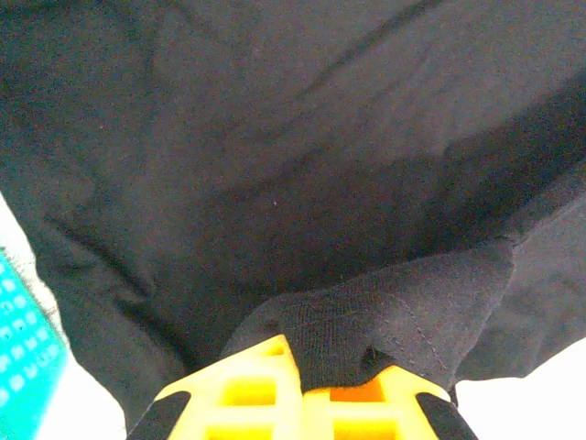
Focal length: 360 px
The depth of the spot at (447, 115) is 9 inches.
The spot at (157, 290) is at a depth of 8 inches.
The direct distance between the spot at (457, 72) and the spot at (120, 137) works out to 8 inches.
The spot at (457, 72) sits 9 inches from the camera.
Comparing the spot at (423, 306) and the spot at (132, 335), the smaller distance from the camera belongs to the spot at (423, 306).
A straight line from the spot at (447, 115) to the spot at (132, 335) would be 9 inches long.
